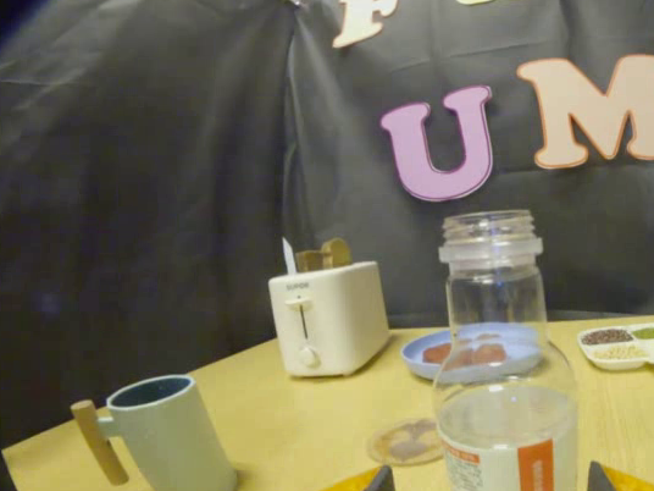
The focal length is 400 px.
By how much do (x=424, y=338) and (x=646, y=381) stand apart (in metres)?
0.32

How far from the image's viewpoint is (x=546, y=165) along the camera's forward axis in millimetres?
772

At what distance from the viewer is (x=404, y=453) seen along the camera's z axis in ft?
0.94

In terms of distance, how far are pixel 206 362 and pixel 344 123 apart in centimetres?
82.6

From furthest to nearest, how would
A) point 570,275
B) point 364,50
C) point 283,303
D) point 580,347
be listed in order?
point 364,50 → point 570,275 → point 283,303 → point 580,347

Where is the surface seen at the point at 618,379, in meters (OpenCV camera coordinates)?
(0.298, 0.158, 0.314)

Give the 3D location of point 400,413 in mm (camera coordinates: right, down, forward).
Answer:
(68, 200, 383)

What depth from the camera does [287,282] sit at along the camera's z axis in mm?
572

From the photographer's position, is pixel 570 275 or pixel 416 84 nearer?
pixel 570 275

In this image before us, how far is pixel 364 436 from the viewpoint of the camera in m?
0.35

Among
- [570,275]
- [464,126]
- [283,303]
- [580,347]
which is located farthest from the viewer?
[464,126]

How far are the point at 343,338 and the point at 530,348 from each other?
43.2 centimetres

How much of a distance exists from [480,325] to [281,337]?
0.47 metres

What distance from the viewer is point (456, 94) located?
92.7 cm

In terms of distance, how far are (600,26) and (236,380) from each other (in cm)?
117.5

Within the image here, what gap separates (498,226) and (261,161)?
1173 millimetres

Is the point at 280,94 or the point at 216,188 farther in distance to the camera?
the point at 280,94

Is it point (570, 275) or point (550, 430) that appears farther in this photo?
point (570, 275)

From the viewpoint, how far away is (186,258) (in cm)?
95.8

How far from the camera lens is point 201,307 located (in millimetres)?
959

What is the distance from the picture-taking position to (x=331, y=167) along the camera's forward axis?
47.09 inches

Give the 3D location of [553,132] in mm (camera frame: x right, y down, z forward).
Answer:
(466, -312, 762)

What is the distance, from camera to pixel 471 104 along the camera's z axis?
2.950 feet
